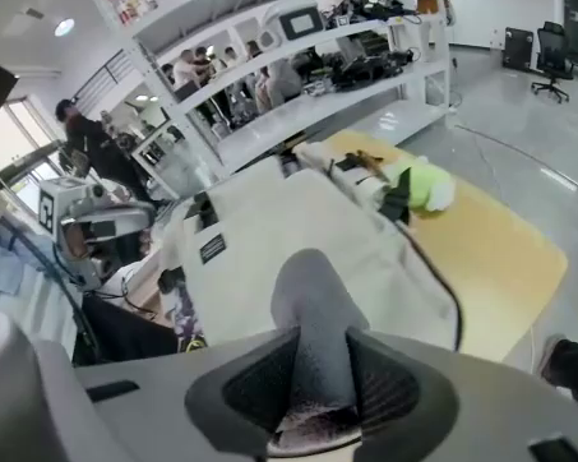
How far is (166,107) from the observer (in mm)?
710

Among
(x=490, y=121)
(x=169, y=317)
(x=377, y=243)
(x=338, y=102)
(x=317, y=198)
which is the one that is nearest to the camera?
(x=377, y=243)

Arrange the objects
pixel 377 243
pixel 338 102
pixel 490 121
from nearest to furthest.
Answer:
pixel 377 243
pixel 338 102
pixel 490 121

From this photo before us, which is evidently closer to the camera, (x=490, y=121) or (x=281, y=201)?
(x=281, y=201)

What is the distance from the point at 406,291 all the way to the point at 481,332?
0.409 ft

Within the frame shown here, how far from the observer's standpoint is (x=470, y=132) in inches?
47.26

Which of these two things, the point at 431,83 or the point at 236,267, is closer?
the point at 236,267

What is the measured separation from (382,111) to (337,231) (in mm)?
2091

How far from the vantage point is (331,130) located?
1765mm

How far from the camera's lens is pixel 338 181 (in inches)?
10.32

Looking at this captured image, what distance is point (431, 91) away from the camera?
151.3 cm

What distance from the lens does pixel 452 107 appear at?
145.7 cm

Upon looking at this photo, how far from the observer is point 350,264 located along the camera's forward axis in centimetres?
18.1

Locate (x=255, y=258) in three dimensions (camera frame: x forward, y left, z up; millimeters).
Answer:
(236, 41, -33)

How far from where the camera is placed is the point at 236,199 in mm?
323

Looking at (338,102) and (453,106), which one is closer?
(338,102)

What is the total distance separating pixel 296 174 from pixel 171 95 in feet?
2.817

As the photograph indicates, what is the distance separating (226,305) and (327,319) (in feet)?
0.545

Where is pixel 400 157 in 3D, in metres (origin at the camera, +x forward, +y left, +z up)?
(0.349, -0.228, 0.158)

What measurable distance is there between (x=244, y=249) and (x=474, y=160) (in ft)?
5.777

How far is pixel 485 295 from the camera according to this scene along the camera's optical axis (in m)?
0.148

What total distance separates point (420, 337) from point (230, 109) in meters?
4.061

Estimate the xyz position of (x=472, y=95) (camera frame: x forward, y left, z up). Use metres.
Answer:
(1.508, -2.292, 1.841)
